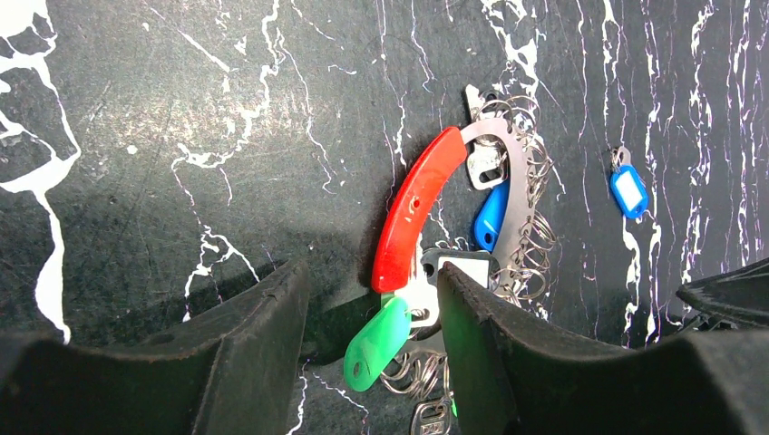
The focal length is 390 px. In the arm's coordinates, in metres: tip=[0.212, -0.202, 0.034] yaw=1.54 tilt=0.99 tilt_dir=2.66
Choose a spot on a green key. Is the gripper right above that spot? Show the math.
Green key: pixel (374, 346)
Going straight down, the gripper lands at: (344, 261)
Error right in the image: about 0.004 m
Error up in the image: about -0.031 m
Image right, in the arm's axes = (cos(yaw), sin(yaw)) = (cos(1.54), sin(1.54)) = (0.031, 1.000)
Image up, in the arm's axes = (-sin(yaw), cos(yaw)) = (-1.000, 0.031)
Move = error right * image right + error up * image up = 0.004 * (0.031, 1.000) + (-0.031) * (-1.000, 0.031) = (0.031, 0.003) m
Target = tip + move = (0.212, -0.202) + (0.031, 0.003) = (0.243, -0.199) m
Distance to move = sqrt(0.031^2 + 0.003^2) = 0.031 m
Lined up (within 0.02 m)? 0.031 >= 0.02, so no
